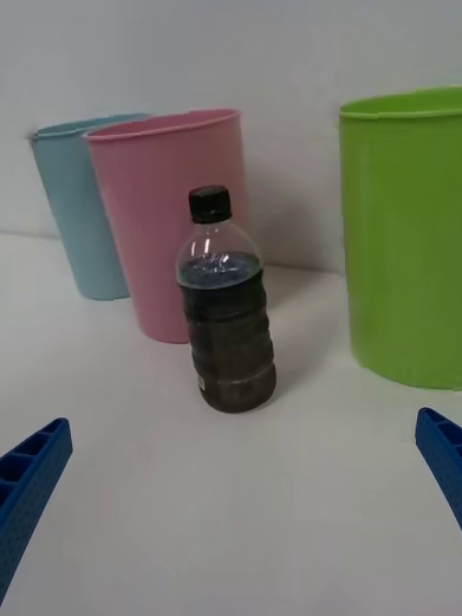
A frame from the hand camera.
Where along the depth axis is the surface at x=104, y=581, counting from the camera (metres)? ~0.278 metres.
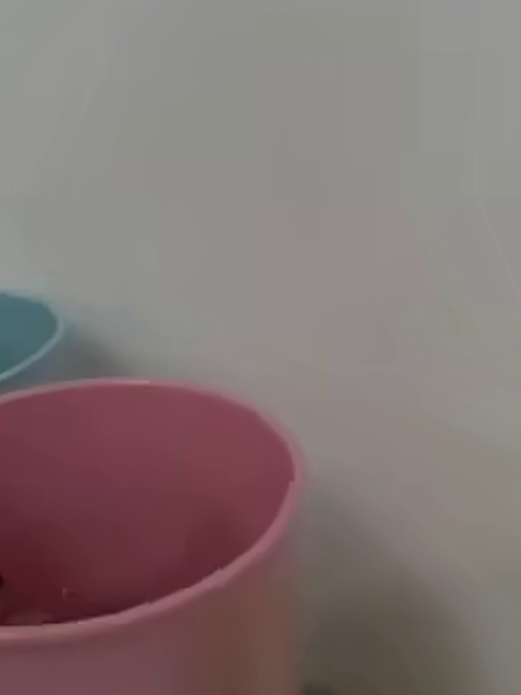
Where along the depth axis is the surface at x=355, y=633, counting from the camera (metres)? ~0.468 metres.
